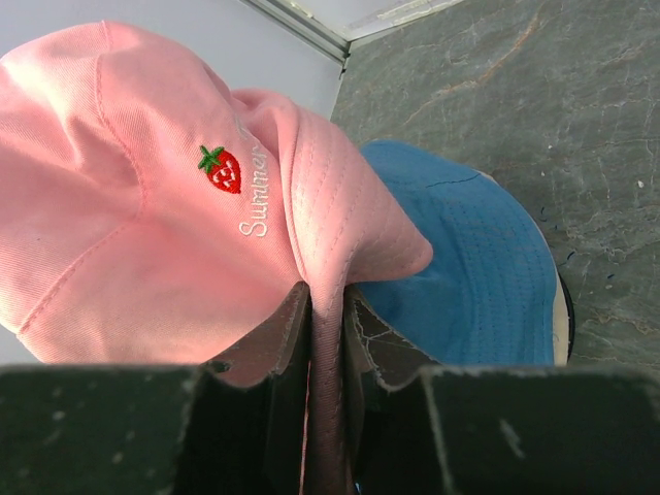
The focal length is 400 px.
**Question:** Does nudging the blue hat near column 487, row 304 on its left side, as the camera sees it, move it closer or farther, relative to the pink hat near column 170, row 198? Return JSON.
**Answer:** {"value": "farther"}

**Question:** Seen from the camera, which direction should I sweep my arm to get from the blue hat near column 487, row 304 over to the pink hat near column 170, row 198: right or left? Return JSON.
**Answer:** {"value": "left"}

